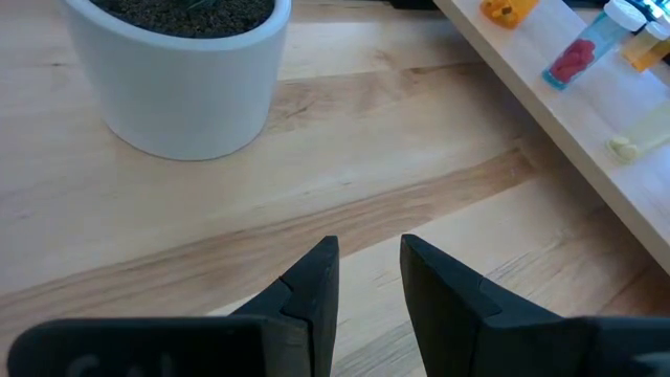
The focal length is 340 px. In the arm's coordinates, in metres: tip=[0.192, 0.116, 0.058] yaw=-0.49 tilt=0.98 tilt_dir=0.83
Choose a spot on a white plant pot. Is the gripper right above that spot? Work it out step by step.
White plant pot: pixel (179, 72)
Going straight down, the gripper lands at: (310, 304)
Error right in the image ≈ -0.074 m
Error up in the image ≈ 0.066 m
Image right, in the arm's axes = (cos(yaw), sin(yaw)) = (cos(-0.49), sin(-0.49)) = (0.882, -0.471)
Image up, in the arm's axes = (-sin(yaw), cos(yaw)) = (0.471, 0.882)
Move = error right × image right + error up × image up = -0.074 × (0.882, -0.471) + 0.066 × (0.471, 0.882) = (-0.034, 0.093) m
Target = tip + move = (0.192, 0.116) + (-0.034, 0.093) = (0.158, 0.209) m
Length of the move = √((-0.034)² + 0.093²) = 0.099 m
Lined up (within 0.02 m)? 0.099 ≥ 0.02, so no
